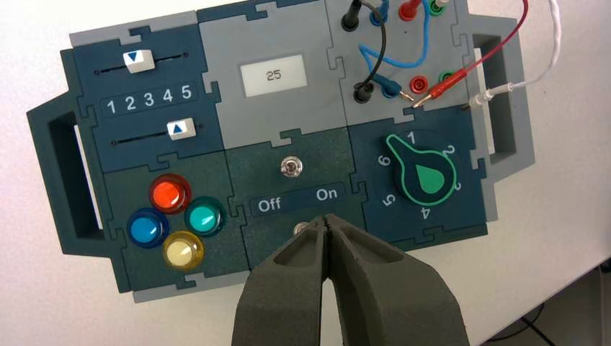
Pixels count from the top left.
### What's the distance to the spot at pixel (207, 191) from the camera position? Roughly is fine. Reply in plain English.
The estimated depth of the spot at pixel (207, 191) from the camera is 252 mm.

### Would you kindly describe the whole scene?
A control panel made of interlocking tiles lies on a pale surface, with sliders, round buttons, a small display, a switch area, a numbered dial and sockets with cables. Dark gripper fingers reach in from the bottom edge of the photo.

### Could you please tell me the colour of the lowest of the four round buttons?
It is yellow.

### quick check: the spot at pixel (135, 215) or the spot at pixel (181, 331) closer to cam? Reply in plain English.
The spot at pixel (135, 215) and the spot at pixel (181, 331) differ in depth, and the closer of them is the spot at pixel (135, 215).

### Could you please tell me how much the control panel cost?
I'm sorry, but the photo doesn't show what the panel cost, so I can't tell.

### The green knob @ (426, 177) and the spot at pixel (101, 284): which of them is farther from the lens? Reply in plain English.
Of the green knob @ (426, 177) and the spot at pixel (101, 284), the camera is farther from the spot at pixel (101, 284).

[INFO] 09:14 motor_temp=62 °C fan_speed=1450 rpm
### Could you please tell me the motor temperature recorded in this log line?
The recorded motor temperature is 62 °C.

